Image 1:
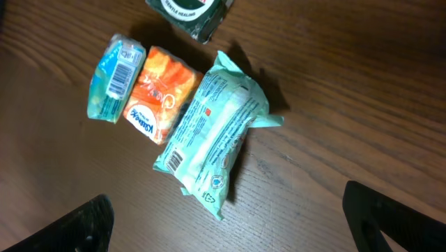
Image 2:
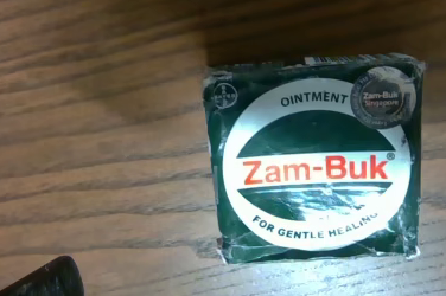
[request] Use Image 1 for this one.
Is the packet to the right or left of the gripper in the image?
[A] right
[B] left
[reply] [B]
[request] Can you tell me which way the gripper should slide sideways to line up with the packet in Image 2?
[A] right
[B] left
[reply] [A]
